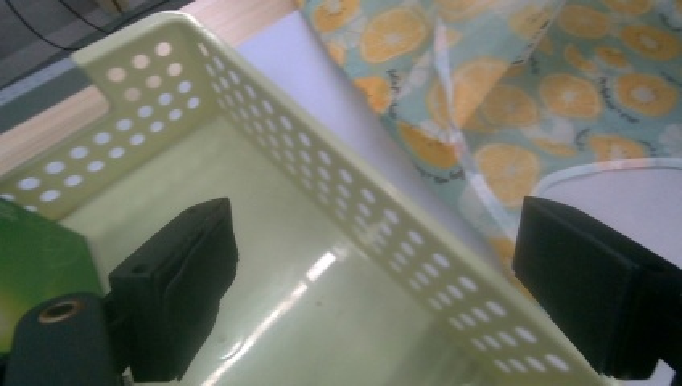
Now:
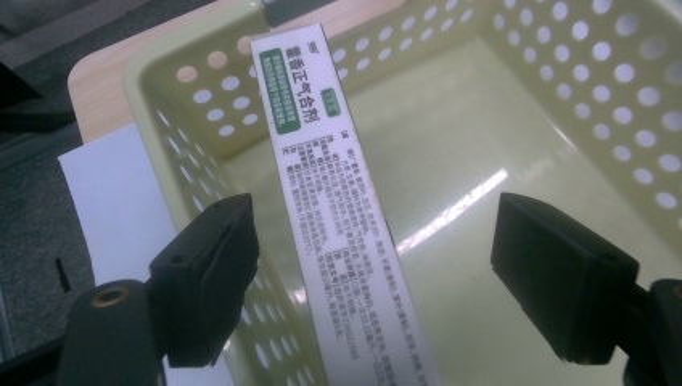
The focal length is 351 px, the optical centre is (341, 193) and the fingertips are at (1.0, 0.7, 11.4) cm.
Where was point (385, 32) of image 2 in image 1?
[101, 138]
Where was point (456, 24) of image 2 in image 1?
[187, 112]
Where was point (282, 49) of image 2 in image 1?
out of view
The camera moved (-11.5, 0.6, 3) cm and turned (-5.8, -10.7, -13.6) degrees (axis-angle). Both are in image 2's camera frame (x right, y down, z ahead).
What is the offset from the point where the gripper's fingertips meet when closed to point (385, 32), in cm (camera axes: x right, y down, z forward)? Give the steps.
In image 1: (101, 138)
Lens distortion: small
Without the rotation = (101, 138) rotated by (5.8, 10.7, 13.6) degrees = (203, 64)
Disparity in x = 203 - 385 = -182 px
Pixels from centre = 203 - 341 = -138 px
Depth = (focal length * move right - pixels from centre * move ahead) / disparity = (351 * (-11.5) - (-138) * 3) / (-182) = (-4036.5 - (-414)) / (-182) = -3622.5 / (-182) = 19.9 cm
Right of the camera = (x - centre x) * depth / focal length = (385 - 341) * 19.9 / 351 = 2.5 cm
Down from the camera = (y - centre y) * depth / focal length = (32 - 193) * 19.9 / 351 = -9.1 cm
Offset = (right, down, depth) - fingertips = (2.5, -9.1, 19.9) - (1.0, 0.7, 11.4) = (1.5, -9.8, 8.5) cm
Is that point where the fingertips would close? no
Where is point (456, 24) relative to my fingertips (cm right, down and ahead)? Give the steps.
In image 1: (187, 112)
Lens distortion: small
Without the rotation = (187, 112) rotated by (5.8, 10.7, 13.6) degrees = (282, 54)
Disparity in x = 282 - 456 = -174 px
Pixels from centre = 282 - 341 = -59 px
Depth = (focal length * move right - pixels from centre * move ahead) / disparity = (351 * (-11.5) - (-59) * 3) / (-174) = (-4036.5 - (-177)) / (-174) = -3859.5 / (-174) = 22.2 cm
Right of the camera = (x - centre x) * depth / focal length = (456 - 341) * 22.2 / 351 = 7.3 cm
Down from the camera = (y - centre y) * depth / focal length = (24 - 193) * 22.2 / 351 = -10.7 cm
Offset = (right, down, depth) - fingertips = (7.3, -10.7, 22.2) - (1.0, 0.7, 11.4) = (6.3, -11.4, 10.8) cm
Is that point where the fingertips would close? no
